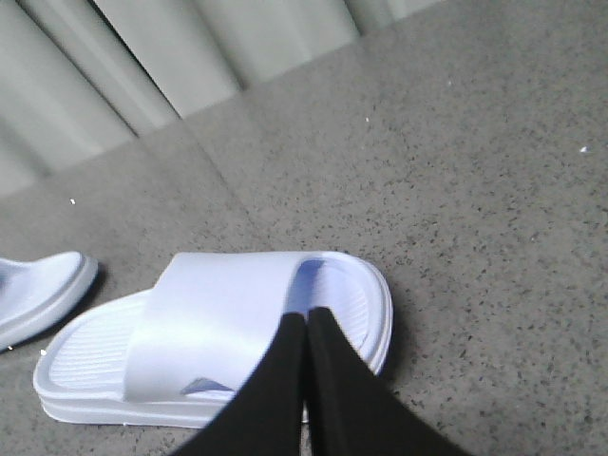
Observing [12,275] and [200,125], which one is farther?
[200,125]

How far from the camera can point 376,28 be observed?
22.05 inches

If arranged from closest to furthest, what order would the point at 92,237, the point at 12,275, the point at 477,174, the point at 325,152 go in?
1. the point at 477,174
2. the point at 325,152
3. the point at 12,275
4. the point at 92,237

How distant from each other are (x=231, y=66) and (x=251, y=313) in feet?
1.488

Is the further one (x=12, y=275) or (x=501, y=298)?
(x=12, y=275)

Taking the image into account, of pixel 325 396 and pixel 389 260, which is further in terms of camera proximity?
pixel 389 260

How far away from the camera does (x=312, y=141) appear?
1.380 ft

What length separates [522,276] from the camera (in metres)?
0.228

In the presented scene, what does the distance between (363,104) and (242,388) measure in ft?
1.235

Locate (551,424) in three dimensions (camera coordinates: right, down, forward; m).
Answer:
(0.092, 0.078, 0.178)

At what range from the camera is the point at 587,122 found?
0.283 meters

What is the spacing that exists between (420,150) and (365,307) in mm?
153

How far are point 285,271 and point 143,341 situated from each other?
0.080m

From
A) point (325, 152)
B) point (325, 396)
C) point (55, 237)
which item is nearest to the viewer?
point (325, 396)

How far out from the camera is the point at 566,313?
205 mm

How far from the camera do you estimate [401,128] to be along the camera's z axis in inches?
14.57

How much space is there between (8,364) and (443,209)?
14.01 inches

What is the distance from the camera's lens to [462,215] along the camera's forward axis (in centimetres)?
27.4

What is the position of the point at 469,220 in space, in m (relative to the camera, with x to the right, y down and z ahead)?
(0.093, 0.002, 0.268)

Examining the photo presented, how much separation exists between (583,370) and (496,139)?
0.168 metres

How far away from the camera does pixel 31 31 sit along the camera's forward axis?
1.883 ft

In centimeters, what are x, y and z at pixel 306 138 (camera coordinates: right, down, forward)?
(-0.1, -7.4, 43.0)

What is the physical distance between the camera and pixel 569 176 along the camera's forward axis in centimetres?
26.0
